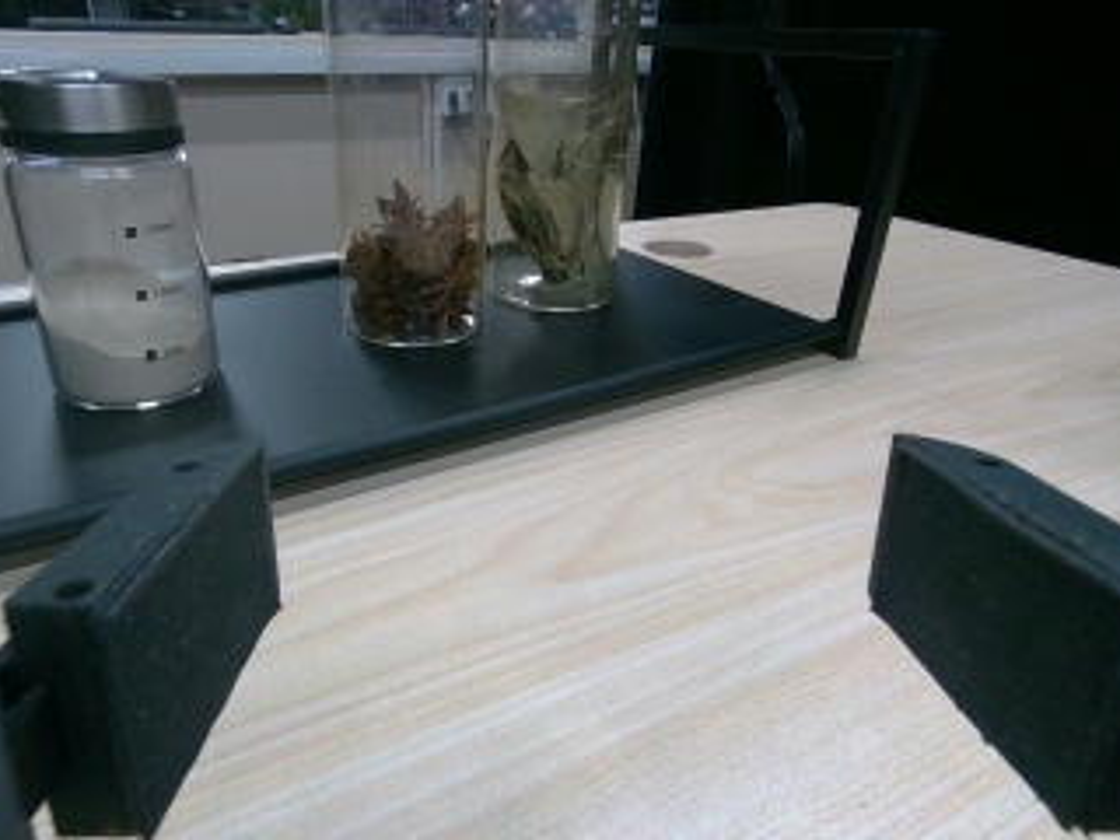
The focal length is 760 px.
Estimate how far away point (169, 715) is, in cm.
7.3
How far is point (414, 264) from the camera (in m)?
0.31
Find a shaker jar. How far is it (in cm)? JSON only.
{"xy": [89, 120], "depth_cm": 22.7}
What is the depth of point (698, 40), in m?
0.38
